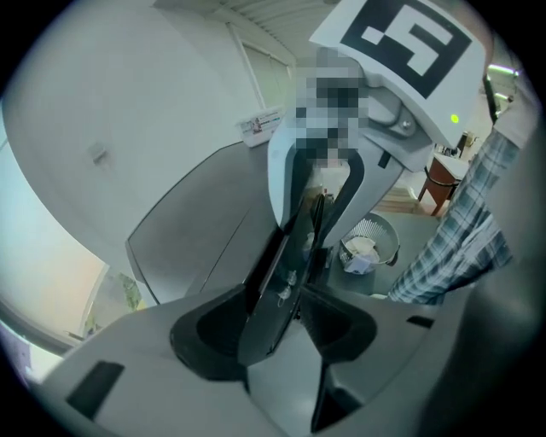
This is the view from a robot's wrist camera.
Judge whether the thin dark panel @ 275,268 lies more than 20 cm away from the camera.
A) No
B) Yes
A
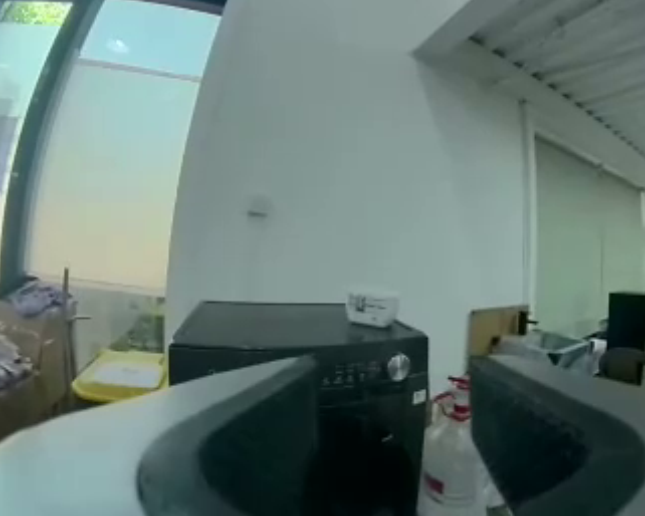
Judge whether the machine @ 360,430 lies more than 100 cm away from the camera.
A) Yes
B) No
B
